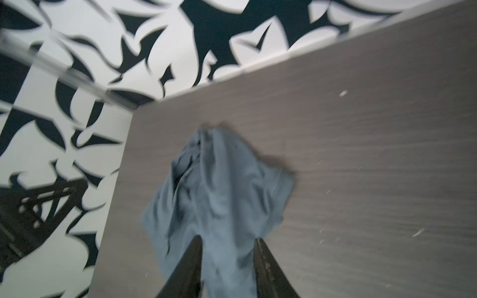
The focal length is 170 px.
<question>Please say distance from gripper finger tip until the blue cloth at (221, 198).
Options: 0.14 m | 0.21 m | 0.09 m</question>
<answer>0.21 m</answer>
